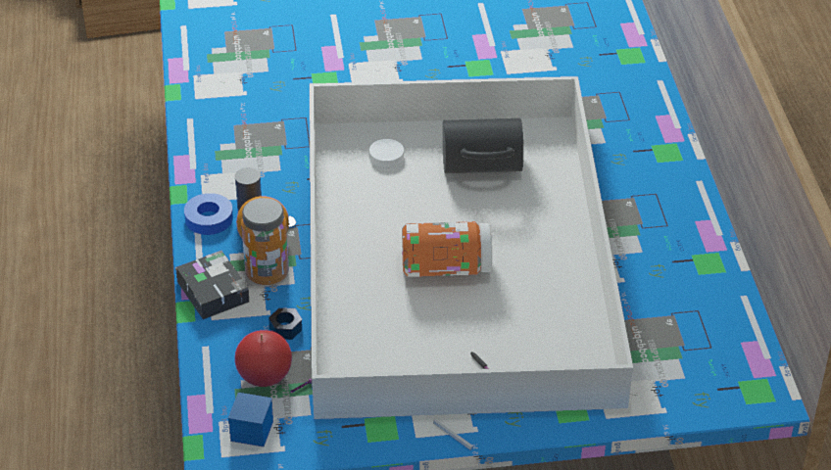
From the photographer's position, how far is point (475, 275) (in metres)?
2.470

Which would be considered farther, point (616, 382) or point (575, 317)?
point (575, 317)

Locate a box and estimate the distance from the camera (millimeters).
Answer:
[212, 284], 2418 millimeters

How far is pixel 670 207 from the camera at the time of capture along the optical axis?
258.2 centimetres

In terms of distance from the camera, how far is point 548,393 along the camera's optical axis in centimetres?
226.7

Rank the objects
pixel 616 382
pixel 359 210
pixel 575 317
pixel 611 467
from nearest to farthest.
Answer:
1. pixel 616 382
2. pixel 575 317
3. pixel 359 210
4. pixel 611 467

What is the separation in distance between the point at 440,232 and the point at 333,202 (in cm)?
22.1

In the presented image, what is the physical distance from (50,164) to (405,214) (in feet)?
4.201

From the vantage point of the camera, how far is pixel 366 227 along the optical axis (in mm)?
2543

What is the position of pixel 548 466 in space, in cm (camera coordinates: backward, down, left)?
(-303.3, 39.1, -22.4)

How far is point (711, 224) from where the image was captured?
2554 mm

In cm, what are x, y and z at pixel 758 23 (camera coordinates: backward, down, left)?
(-398.7, -47.0, -76.1)

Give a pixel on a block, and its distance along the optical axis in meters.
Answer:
[251,419], 2.218 meters

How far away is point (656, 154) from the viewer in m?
2.670

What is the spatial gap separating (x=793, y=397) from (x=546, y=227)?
43.9cm

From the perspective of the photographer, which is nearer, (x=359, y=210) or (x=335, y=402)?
(x=335, y=402)

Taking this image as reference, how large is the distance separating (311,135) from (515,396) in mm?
543

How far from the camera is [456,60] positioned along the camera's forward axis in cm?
284.2

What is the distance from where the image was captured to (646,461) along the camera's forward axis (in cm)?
304.2
